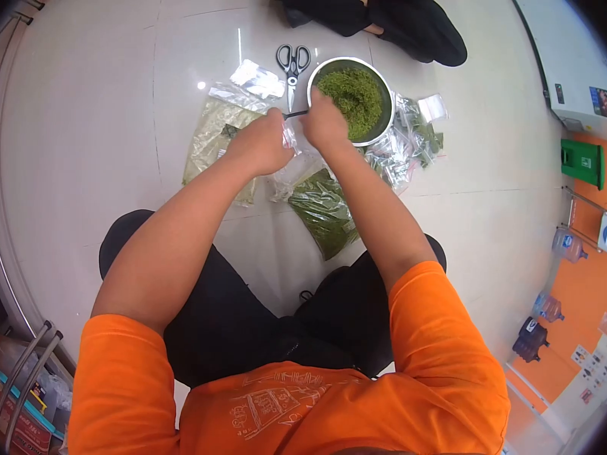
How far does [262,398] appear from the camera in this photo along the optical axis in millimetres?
205

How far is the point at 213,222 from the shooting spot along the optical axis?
0.26 m

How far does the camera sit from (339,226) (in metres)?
0.59

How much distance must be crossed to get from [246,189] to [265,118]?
0.23 meters

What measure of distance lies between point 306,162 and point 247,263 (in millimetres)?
308

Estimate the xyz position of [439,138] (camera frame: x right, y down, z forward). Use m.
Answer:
(0.460, -0.303, 0.652)

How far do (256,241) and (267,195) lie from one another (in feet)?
0.41

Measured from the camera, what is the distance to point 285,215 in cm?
61.0

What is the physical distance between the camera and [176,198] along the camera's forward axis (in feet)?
0.79

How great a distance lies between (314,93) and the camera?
1.331 feet

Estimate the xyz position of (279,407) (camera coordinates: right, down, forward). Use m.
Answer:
(-0.023, 0.181, 0.185)

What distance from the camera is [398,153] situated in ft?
1.99

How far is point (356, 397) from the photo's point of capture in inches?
7.36

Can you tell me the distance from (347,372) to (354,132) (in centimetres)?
53.1

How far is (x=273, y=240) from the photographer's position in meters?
0.62

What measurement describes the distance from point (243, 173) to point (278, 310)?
20.23 inches

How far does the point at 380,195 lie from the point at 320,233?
28.6 cm

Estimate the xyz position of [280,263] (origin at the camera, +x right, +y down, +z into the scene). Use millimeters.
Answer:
(-64, 98, 639)
